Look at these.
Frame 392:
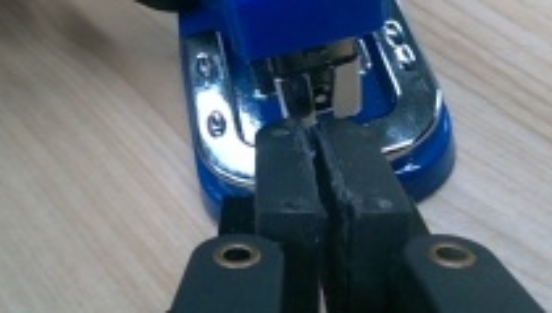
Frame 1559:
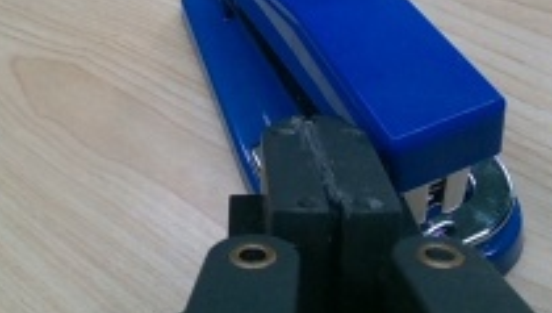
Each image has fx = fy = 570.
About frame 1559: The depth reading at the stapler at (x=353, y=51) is 10 cm.
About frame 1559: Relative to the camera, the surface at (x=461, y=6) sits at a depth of 19 cm.
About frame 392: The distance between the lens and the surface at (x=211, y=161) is 11 cm.
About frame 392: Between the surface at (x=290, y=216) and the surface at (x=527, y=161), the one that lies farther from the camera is the surface at (x=527, y=161).
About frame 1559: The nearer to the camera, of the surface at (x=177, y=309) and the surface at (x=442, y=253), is the surface at (x=442, y=253).
